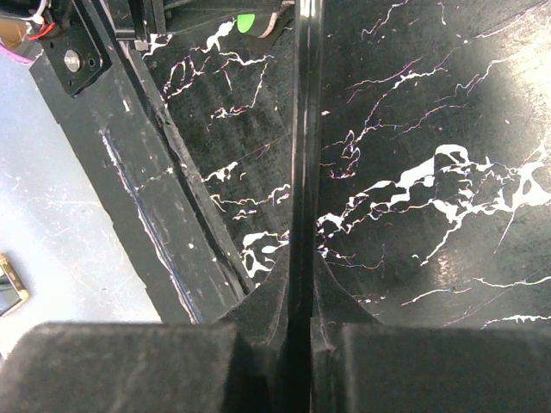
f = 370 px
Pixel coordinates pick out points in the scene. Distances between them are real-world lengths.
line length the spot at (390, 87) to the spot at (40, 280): 55.0 centimeters
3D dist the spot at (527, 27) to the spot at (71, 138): 43.0 centimeters
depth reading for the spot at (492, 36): 20.8 centimeters
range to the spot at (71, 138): 42.5 centimeters
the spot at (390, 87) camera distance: 24.5 centimeters
